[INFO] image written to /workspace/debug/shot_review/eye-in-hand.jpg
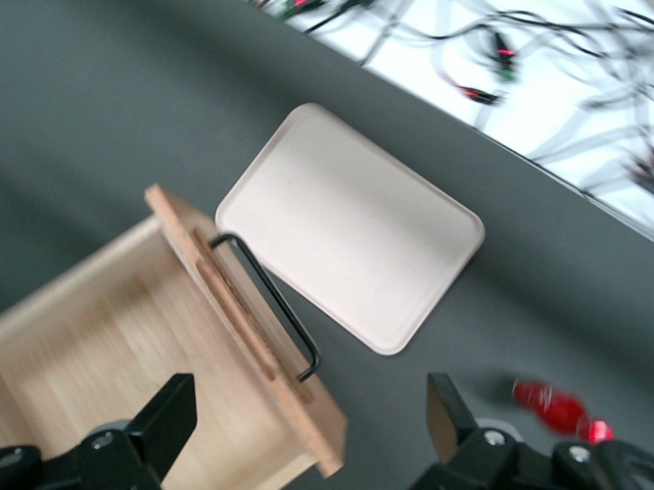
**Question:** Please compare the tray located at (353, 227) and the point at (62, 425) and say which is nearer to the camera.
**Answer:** the point at (62, 425)

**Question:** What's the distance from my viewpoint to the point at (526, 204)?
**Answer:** about 62.9 centimeters

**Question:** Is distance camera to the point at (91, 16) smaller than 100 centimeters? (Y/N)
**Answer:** Y

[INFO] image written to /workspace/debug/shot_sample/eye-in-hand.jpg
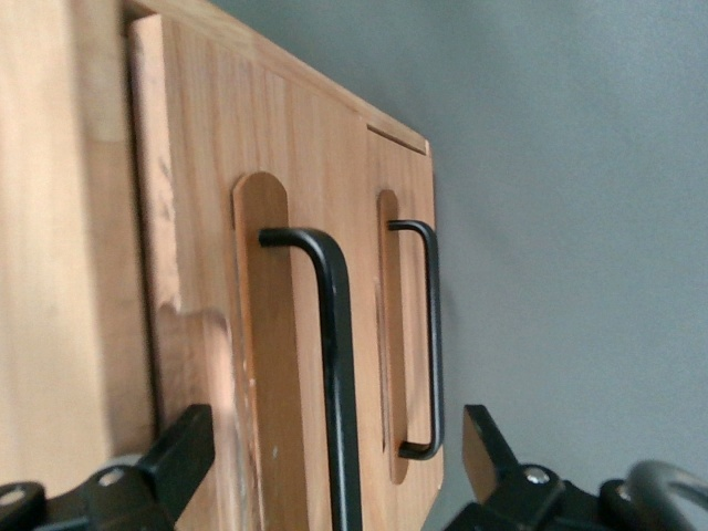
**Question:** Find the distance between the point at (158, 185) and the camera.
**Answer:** about 13.2 centimeters

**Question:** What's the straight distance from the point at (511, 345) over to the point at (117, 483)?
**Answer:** about 35.1 centimeters

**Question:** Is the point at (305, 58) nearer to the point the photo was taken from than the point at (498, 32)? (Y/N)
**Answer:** N

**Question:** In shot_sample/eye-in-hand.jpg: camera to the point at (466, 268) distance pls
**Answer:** about 39.8 centimeters

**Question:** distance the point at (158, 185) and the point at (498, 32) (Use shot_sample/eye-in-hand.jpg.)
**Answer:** about 34.5 centimeters

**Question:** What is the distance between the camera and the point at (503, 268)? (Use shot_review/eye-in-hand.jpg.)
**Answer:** about 62.0 centimeters

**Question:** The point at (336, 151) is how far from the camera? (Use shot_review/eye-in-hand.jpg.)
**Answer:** about 66.2 centimeters

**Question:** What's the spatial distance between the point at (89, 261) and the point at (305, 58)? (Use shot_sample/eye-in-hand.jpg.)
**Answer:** about 39.7 centimeters

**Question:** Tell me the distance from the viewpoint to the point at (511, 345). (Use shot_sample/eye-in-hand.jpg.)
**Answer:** about 38.7 centimeters

